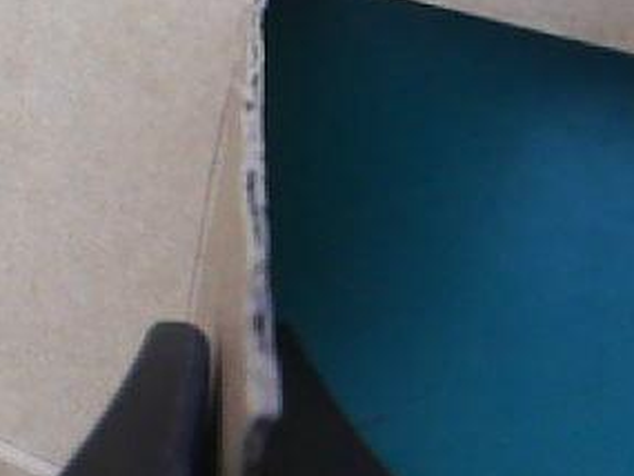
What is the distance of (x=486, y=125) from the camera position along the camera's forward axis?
167 mm

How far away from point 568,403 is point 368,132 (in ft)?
0.175

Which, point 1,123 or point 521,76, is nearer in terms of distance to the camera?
point 521,76

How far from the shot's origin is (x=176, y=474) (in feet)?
0.291

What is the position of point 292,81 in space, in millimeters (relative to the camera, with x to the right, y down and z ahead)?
(-4, -25, 174)

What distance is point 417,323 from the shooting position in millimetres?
186

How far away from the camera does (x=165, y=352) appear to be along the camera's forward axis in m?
0.110

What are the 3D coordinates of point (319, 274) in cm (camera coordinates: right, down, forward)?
(0.0, 0.6, 18.9)

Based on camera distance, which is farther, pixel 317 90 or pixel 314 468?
pixel 317 90

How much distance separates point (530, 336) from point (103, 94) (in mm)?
81

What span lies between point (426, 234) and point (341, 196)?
0.048ft

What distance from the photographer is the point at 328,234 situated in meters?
0.184

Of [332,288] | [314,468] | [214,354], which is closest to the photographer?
[314,468]

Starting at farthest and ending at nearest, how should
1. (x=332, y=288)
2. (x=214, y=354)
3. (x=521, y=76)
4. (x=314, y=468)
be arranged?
(x=332, y=288) > (x=521, y=76) > (x=214, y=354) > (x=314, y=468)

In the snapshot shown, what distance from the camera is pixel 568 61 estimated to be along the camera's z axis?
159 millimetres

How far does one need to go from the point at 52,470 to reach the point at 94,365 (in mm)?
30

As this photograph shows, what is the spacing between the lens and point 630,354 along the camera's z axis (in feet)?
0.579

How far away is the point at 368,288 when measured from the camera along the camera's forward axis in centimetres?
18.6

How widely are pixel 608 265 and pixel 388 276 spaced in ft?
0.112

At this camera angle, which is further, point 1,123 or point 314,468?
point 1,123

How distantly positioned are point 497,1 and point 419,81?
0.017 meters

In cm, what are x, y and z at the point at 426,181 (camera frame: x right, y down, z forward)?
(1.7, -0.9, 17.4)

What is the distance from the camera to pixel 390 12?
164 mm
